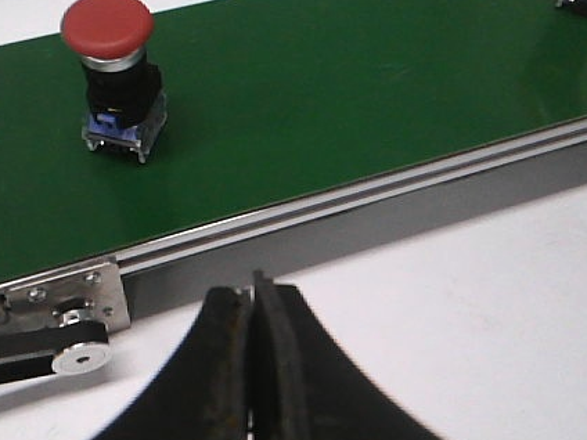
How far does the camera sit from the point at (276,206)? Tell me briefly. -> The depth is 32.2 cm.
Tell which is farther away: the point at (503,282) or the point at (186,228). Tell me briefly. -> The point at (503,282) is further.
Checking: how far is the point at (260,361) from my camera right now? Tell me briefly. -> Roughly 11.0 cm.
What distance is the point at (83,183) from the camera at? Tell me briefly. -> The camera is 32.0 cm from the point at (83,183).
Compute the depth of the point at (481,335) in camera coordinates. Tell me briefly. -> Depth: 36.4 cm.
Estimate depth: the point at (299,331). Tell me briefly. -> The camera is 10.1 cm from the point at (299,331).
